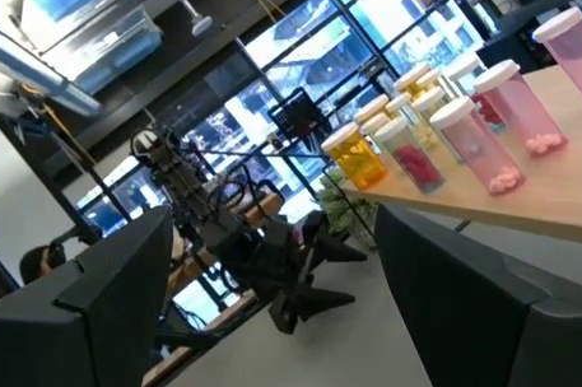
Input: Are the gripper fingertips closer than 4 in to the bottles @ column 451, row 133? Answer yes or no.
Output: No
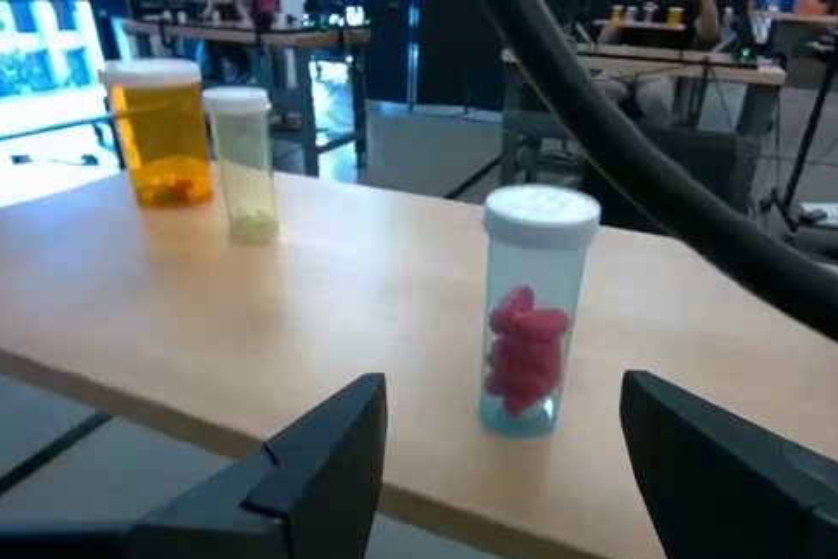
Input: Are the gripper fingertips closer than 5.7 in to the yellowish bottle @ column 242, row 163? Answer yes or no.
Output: No
